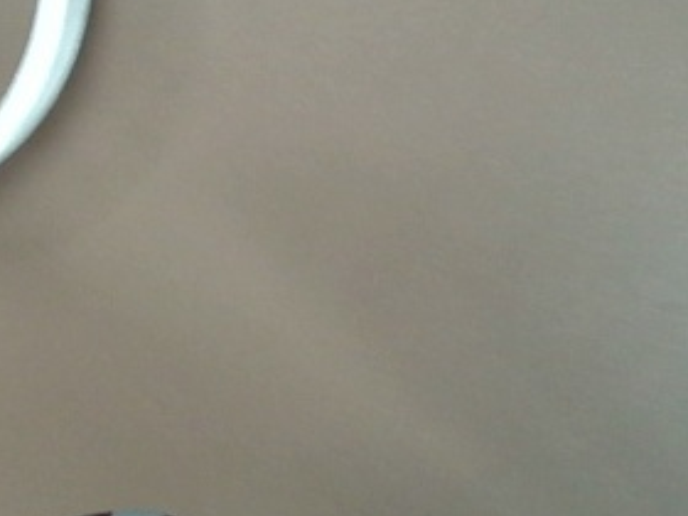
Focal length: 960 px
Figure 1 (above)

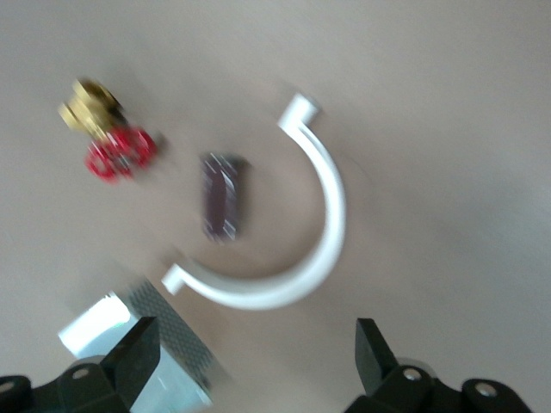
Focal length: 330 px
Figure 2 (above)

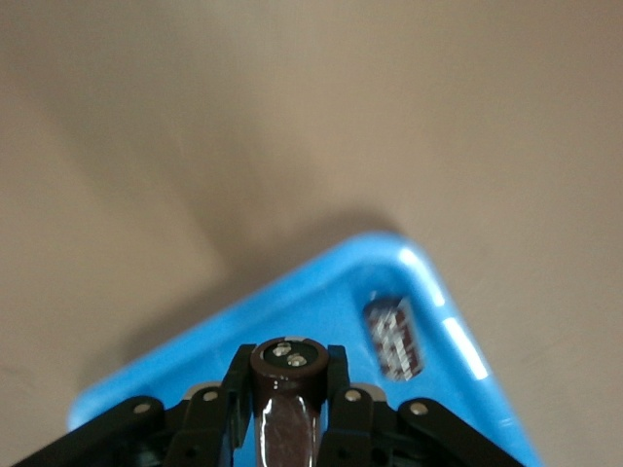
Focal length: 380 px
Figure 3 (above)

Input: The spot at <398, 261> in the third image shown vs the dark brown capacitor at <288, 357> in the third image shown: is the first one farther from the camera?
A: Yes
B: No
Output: A
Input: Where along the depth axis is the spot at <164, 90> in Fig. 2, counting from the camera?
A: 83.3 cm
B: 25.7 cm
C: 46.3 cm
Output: B
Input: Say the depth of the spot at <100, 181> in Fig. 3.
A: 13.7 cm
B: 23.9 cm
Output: B
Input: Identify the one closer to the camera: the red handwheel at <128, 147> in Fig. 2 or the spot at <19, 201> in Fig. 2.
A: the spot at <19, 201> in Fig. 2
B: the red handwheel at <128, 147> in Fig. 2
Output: B
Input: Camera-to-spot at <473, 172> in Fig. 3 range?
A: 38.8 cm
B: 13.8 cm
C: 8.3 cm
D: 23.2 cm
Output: D
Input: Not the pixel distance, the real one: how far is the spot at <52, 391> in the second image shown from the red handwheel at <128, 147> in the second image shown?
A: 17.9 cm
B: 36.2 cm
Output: A
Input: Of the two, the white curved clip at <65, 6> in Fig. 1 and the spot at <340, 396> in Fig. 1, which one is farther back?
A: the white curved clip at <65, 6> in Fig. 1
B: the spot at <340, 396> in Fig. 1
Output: B
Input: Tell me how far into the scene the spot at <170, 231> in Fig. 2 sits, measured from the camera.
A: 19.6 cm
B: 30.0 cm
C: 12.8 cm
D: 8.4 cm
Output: B
